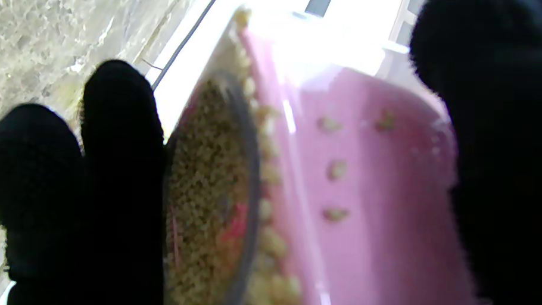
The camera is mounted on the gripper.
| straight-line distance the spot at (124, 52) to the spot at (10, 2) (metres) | 0.22 |
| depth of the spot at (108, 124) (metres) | 0.09 |
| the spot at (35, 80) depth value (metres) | 0.23 |
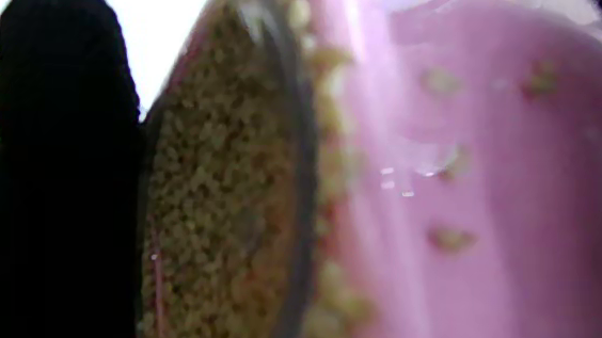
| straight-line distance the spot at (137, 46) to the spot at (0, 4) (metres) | 0.12 |
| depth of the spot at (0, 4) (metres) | 0.47 |
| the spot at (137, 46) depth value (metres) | 0.48 |
